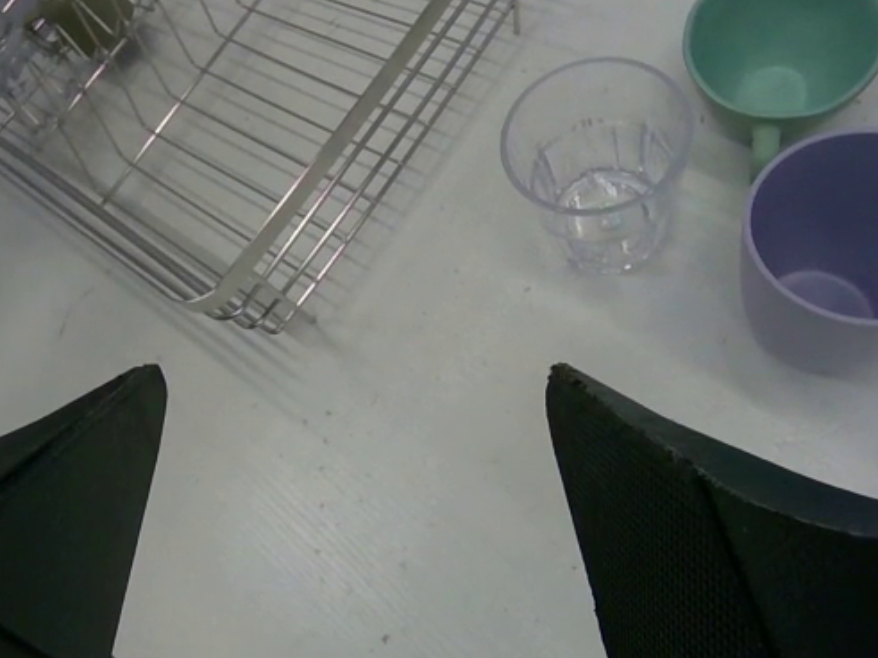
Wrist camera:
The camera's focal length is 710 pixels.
After a top-bottom mirror of this image, would the lavender cup sit in the right or left half?
right
If this photo were rotated 180 degrees, would the mint-green mug end up left of centre?
yes
Swiping the lavender cup toward the gripper: right or left, from the camera's view?
left
A horizontal line sweeps down the photo from the top edge. Which of the mint-green mug or the lavender cup does it touch first?
the mint-green mug
If the screen darkens row by row starting at the top, which of the mint-green mug or the lavender cup goes dark first?
the mint-green mug
